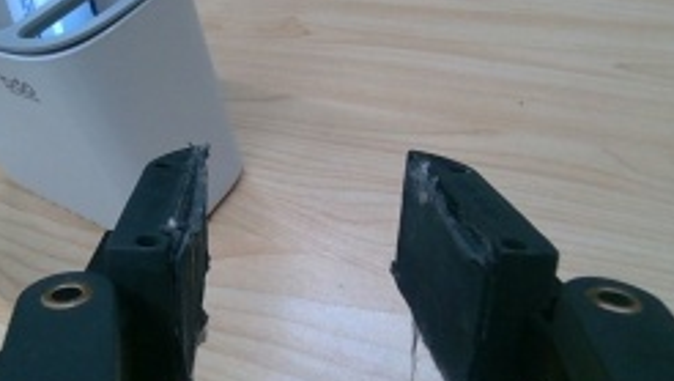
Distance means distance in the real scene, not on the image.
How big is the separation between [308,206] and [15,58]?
138mm

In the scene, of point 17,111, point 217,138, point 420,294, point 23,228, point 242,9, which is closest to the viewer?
point 420,294

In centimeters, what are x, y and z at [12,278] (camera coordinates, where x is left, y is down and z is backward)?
(15.6, 4.3, -27.0)

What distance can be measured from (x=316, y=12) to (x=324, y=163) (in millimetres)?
146

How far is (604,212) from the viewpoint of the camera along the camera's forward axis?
0.251m

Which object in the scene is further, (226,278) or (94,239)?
(94,239)

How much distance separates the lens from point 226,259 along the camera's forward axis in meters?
0.260

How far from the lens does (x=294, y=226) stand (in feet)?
0.877

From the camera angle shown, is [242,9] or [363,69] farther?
[242,9]

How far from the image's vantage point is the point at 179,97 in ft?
0.770

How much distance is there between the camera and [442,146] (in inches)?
11.38

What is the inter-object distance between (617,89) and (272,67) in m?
0.182

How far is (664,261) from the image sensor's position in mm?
232

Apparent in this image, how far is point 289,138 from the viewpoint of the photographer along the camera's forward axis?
309 mm

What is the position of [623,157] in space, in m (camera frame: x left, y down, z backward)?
(-0.119, -0.014, -0.269)

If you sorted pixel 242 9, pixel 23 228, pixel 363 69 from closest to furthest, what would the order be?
pixel 23 228 → pixel 363 69 → pixel 242 9

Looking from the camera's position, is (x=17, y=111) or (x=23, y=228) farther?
(x=23, y=228)

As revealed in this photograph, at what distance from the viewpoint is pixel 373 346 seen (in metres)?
0.222

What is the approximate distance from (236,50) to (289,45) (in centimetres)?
3.4

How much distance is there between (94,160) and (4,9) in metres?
0.105

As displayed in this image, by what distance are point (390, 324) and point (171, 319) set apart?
16.2 centimetres

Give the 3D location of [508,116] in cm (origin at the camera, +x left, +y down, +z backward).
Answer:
(-8.0, -3.6, -29.7)

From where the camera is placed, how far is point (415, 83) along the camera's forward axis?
0.326 metres
